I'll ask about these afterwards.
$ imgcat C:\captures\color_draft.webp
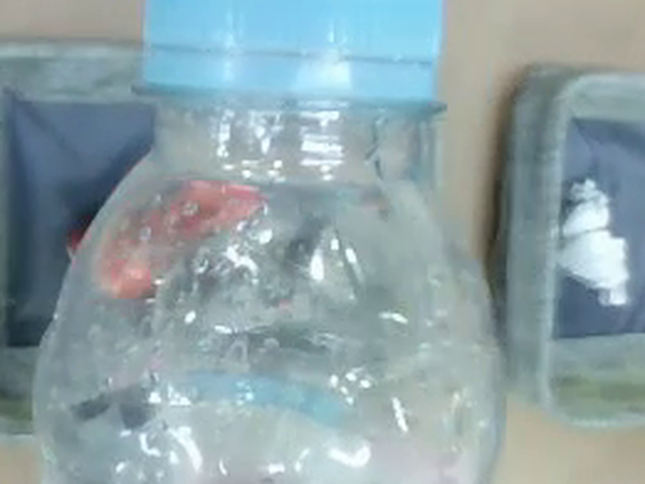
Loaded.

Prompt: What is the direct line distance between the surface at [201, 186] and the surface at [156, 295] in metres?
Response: 0.013 m

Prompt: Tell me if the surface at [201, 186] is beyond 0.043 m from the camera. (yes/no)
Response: yes

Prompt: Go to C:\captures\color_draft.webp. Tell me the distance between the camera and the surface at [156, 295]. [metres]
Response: 0.093 m

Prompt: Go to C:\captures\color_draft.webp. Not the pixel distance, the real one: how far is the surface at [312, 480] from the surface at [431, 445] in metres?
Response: 0.014 m

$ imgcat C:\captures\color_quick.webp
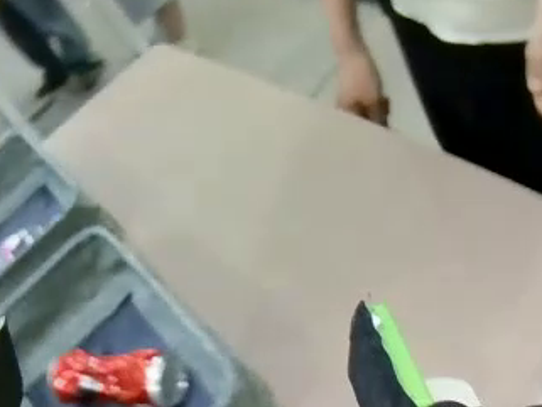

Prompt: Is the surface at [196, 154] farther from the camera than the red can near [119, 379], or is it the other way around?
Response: the surface at [196, 154]

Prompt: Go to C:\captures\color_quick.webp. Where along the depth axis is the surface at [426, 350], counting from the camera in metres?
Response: 0.480 m

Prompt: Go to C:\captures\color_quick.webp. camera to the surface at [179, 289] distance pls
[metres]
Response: 0.637 m

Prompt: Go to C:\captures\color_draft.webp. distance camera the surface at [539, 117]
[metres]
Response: 0.541 m

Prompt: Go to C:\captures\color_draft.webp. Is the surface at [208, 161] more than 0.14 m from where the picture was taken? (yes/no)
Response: no

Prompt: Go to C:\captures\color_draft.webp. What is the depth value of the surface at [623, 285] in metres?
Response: 0.625 m

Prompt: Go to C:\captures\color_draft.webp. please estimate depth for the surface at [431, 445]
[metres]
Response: 0.095 m

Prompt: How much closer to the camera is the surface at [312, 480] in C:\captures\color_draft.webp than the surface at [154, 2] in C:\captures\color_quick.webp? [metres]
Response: 2.521 m

